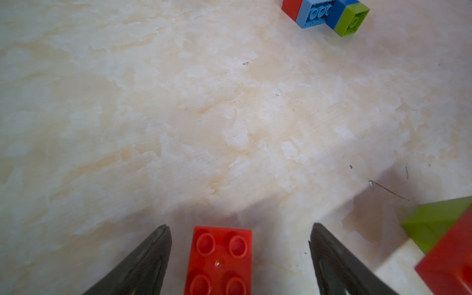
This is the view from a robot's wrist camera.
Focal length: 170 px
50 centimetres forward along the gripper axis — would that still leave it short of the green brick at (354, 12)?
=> no
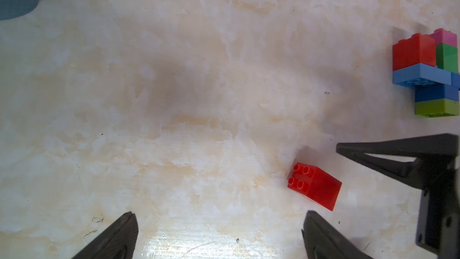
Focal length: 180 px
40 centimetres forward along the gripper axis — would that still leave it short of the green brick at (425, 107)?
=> no
